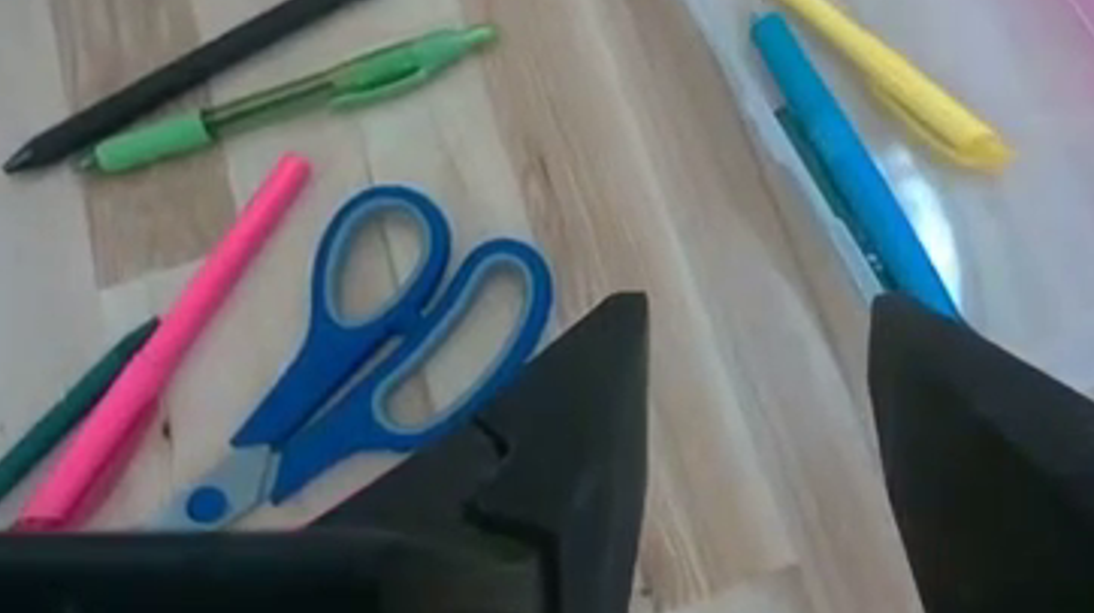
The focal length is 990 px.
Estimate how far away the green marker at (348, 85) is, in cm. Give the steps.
Physical size ≈ 13.7 cm
Opposite edges: (88, 171), (493, 38)
Size in the image = √((493 − 88)² + (171 − 38)²) = 426 px
Distance from the camera = focal length × physical size ÷ size in the image = 990 × 13.7 ÷ 426 = 31.8 cm
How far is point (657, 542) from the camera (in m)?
0.285
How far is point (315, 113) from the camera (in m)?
0.325
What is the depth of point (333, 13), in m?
0.338
